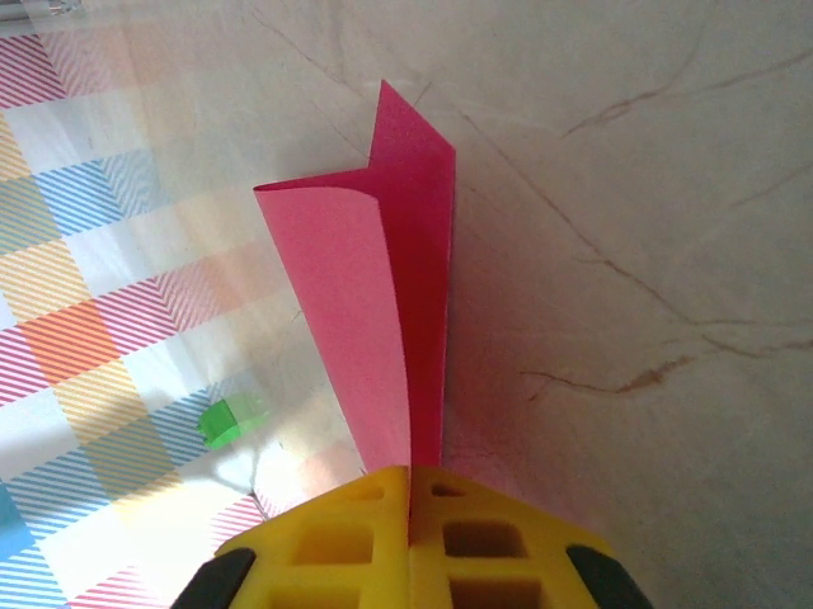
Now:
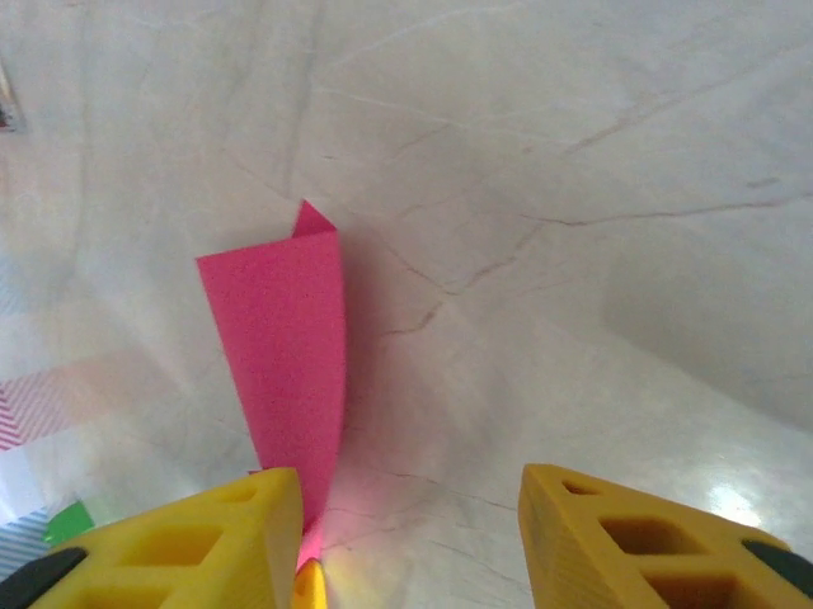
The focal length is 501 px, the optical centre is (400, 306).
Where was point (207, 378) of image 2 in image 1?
[290, 334]
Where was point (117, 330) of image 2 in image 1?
[205, 252]
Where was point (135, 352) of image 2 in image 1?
[223, 280]
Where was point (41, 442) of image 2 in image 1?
[188, 337]
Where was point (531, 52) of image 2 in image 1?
out of view
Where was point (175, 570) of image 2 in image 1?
on the gripper
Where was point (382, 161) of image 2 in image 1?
out of view
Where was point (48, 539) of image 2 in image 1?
[201, 430]
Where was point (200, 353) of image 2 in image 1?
[277, 302]
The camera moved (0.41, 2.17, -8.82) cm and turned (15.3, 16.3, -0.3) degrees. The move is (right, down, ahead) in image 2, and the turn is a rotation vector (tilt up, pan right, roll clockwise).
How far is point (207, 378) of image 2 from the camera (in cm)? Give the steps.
Match in image 1: (290, 334)
Lens distortion: small
Without the rotation = (290, 334) rotated by (-15.3, -16.3, 0.3) degrees = (113, 485)
Shift in y = 485 - 378 = 107 px
Pixels from centre = 485 - 306 = 179 px
Depth = (focal length * move down - pixels from centre * move ahead) / shift = (501 * 2.17 - 179 * (-8.82)) / 107 = (1087.17 - (-1578.78)) / 107 = 2665.95 / 107 = 24.9 cm
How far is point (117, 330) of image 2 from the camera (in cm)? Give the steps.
Match in image 1: (205, 252)
Lens distortion: small
Without the rotation = (205, 252) rotated by (-15.3, -16.3, 0.3) degrees = (12, 388)
Shift in x = 12 - 117 = -105 px
Pixels from centre = 12 - 400 = -388 px
Depth = (focal length * move right - pixels from centre * move ahead) / shift = (501 * 0.41 - (-388) * (-8.82)) / (-105) = (205.41 - 3422.16) / (-105) = -3216.75 / (-105) = 30.6 cm
